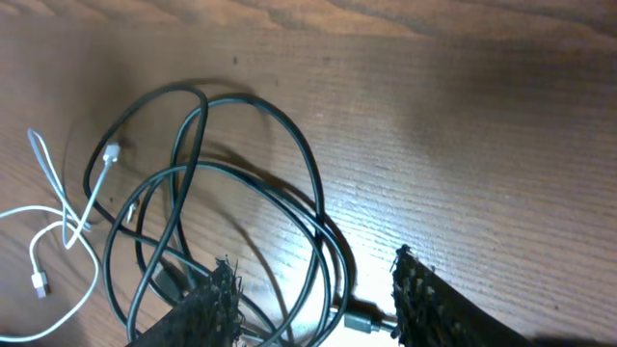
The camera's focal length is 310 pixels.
Is the plug near (40, 278) at a distance of less than 30 cm from the tips of the gripper fingers?
a. No
b. Yes
a.
